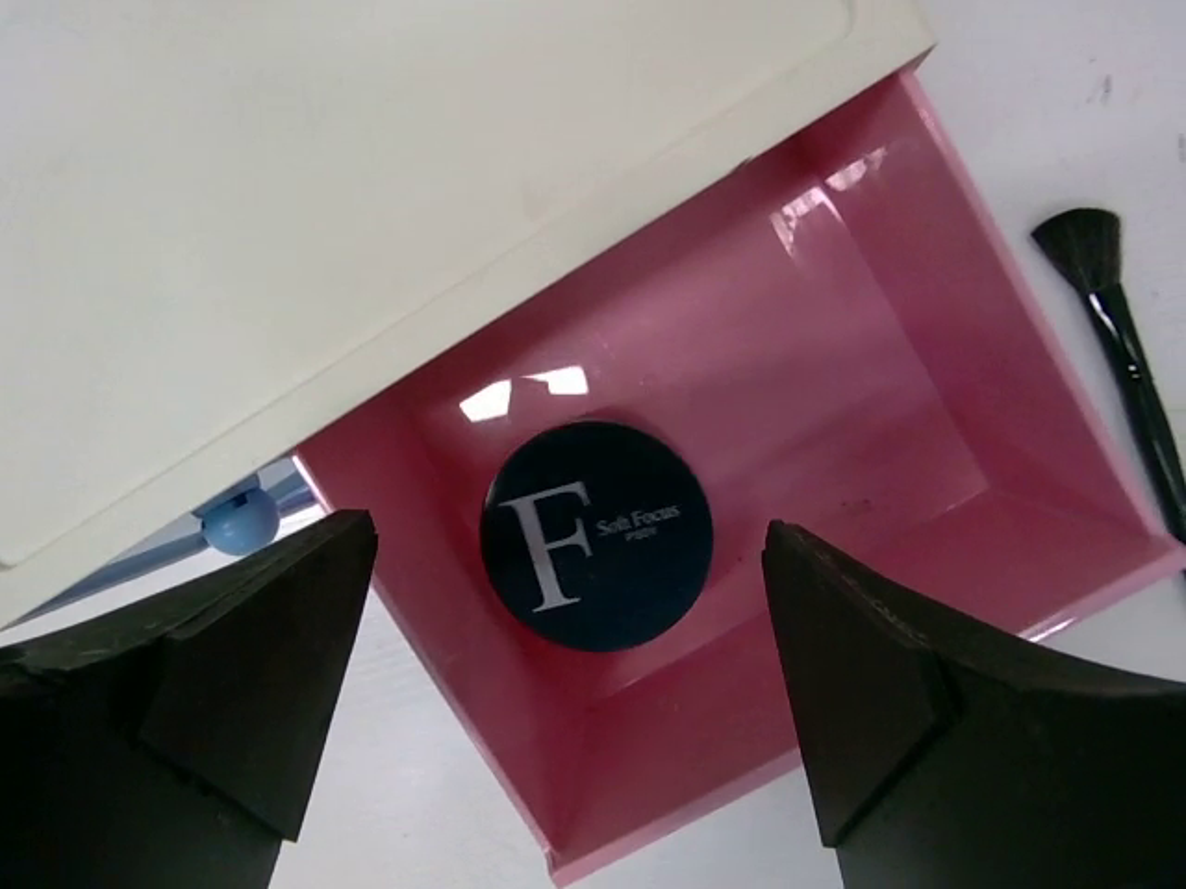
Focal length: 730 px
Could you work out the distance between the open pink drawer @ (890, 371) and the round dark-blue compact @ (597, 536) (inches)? around 4.0 inches
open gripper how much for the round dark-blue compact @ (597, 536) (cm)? around 6.8 centimetres
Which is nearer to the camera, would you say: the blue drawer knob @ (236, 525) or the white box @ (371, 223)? the white box
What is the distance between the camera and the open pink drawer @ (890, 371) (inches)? around 8.6 inches
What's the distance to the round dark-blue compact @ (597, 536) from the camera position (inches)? around 8.5 inches
